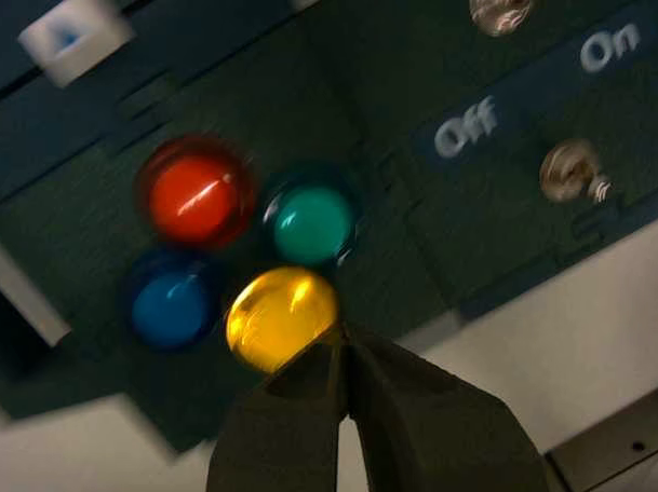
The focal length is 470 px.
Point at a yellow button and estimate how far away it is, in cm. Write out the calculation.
Position in the image: (283, 313)
Opposite edges: (232, 351), (323, 279)
Span in pixels = sqrt((323 - 232)^2 + (351 - 279)^2) = 116 px
Physical span ≈ 3.7 cm
Depth = focal length * physical span / span in pixels = 470 * 3.7 / 116 = 15.0 cm
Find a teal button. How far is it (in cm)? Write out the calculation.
Position in the image: (314, 220)
Opposite edges: (274, 226), (352, 226)
Span in pixels = 352 - 274 = 78 px
Physical span ≈ 2.3 cm
Depth = focal length * physical span / span in pixels = 470 * 2.3 / 78 = 13.9 cm
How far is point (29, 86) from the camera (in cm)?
12.3
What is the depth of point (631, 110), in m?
0.140
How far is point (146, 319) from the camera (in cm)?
13.9
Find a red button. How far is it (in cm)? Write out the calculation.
Position in the image: (200, 191)
Opposite edges: (192, 137), (206, 246)
Span in pixels = sqrt((206 - 192)^2 + (246 - 137)^2) = 110 px
Physical span ≈ 3.1 cm
Depth = focal length * physical span / span in pixels = 470 * 3.1 / 110 = 13.2 cm
